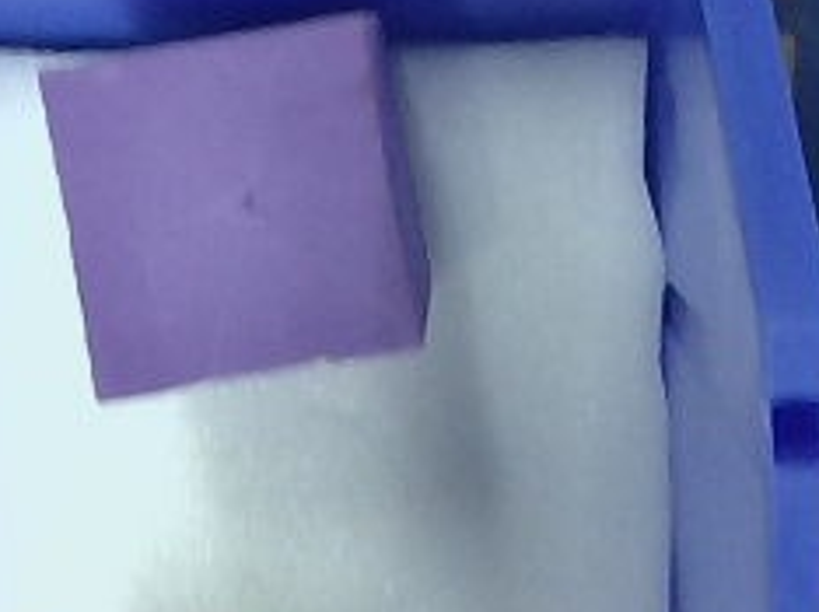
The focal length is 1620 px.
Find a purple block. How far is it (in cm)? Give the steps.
Pixel: (232, 197)
Edges: (210, 40), (267, 367)
Size in pixels = √((267 − 210)² + (367 − 40)²) = 332 px
Actual size ≈ 6.0 cm
Distance from the camera = focal length × actual size ÷ size in pixels = 1620 × 6.0 ÷ 332 = 29.3 cm
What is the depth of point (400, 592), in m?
0.324
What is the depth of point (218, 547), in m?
0.324
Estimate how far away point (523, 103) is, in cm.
32.1
